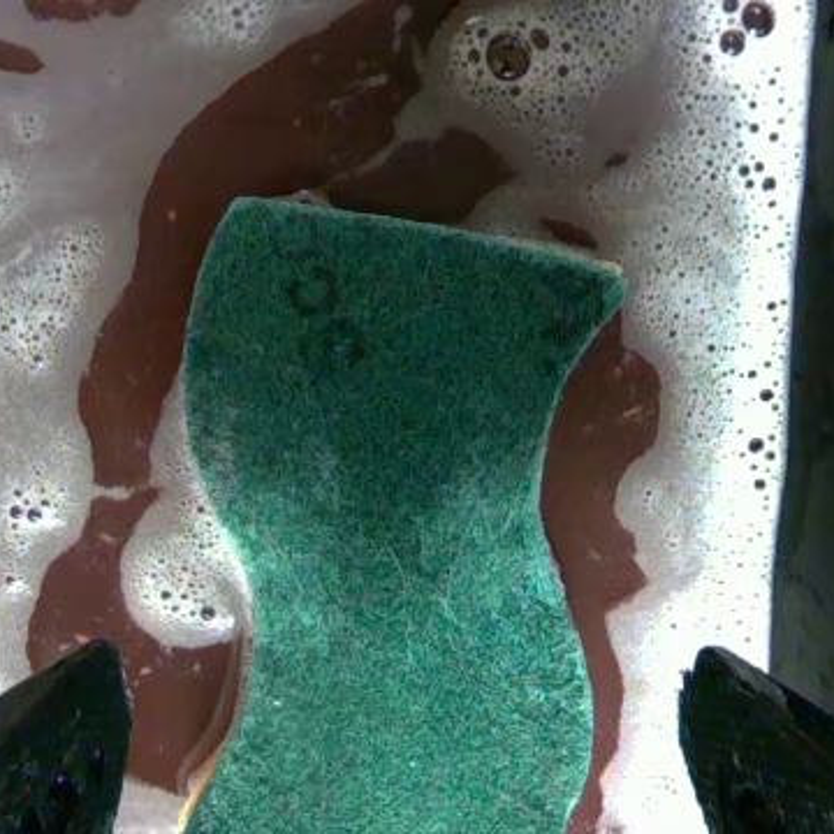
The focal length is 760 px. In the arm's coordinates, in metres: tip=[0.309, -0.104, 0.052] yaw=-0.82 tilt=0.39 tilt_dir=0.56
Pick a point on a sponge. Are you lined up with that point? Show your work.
Sponge: pixel (401, 510)
Spot straight below the gripper: (389, 607)
Gap right in the image ≈ 0.002 m
Gap up in the image ≈ 0.017 m
Image right, in the arm's axes = (cos(yaw), sin(yaw)) = (cos(-0.82), sin(-0.82)) = (0.682, -0.731)
Image up, in the arm's axes = (-sin(yaw), cos(yaw)) = (0.731, 0.682)
Move = gap right × image right + gap up × image up = 0.002 × (0.682, -0.731) + 0.017 × (0.731, 0.682) = (0.014, 0.010) m
New position = tip + move = (0.309, -0.104) + (0.014, 0.010) = (0.323, -0.094) m
Length of the move = √(0.014² + 0.010²) = 0.017 m
Lined up (within 0.02 m)? 0.017 < 0.02, so yes
